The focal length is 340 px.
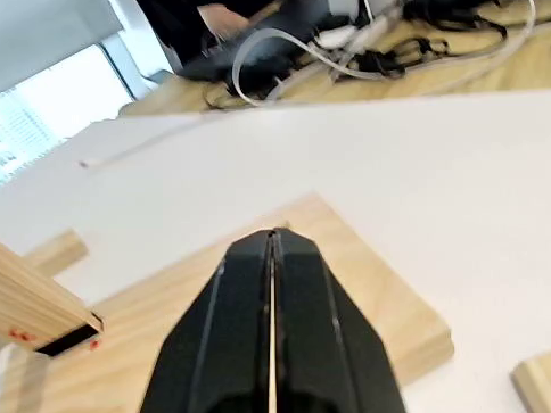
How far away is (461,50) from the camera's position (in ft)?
1.35

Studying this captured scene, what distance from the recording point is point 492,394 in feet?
0.51

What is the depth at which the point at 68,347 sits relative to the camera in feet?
0.74

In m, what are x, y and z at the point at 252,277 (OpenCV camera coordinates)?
(-0.005, 0.015, 0.073)

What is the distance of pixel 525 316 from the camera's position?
17.3 cm

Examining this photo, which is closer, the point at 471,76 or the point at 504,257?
the point at 504,257

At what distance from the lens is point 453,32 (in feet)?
1.50

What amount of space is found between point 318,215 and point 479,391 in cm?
13.4

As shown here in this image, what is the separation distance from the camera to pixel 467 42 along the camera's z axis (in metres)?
0.42

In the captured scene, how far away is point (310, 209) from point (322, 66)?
0.32m

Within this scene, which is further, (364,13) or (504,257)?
(364,13)

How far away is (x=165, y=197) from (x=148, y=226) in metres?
0.04

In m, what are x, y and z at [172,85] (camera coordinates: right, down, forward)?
(-0.207, -0.242, 0.700)

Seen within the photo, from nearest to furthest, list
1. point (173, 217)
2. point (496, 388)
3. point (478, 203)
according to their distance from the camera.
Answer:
1. point (496, 388)
2. point (478, 203)
3. point (173, 217)

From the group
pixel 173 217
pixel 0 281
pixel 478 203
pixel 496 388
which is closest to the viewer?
pixel 496 388

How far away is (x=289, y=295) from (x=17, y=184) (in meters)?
0.63

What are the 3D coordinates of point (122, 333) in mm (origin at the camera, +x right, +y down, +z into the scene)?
(-99, 83, 221)

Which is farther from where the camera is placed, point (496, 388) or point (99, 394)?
point (99, 394)

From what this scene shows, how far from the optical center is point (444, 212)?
0.23 m

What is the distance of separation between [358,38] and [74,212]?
0.43 metres

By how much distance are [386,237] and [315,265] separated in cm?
17.4

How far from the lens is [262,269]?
0.244ft

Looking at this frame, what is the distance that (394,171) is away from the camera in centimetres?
28.0
